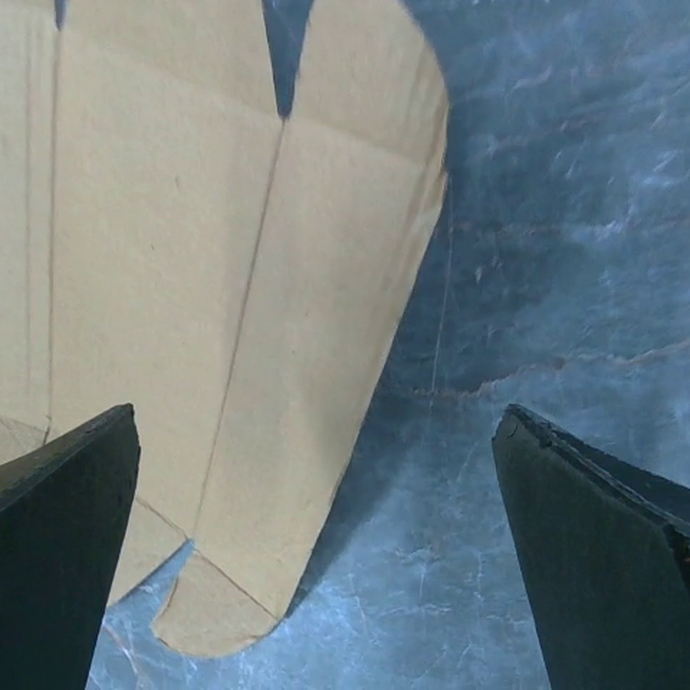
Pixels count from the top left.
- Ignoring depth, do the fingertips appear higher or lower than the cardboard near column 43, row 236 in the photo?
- lower
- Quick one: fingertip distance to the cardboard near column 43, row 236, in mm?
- 152 millimetres
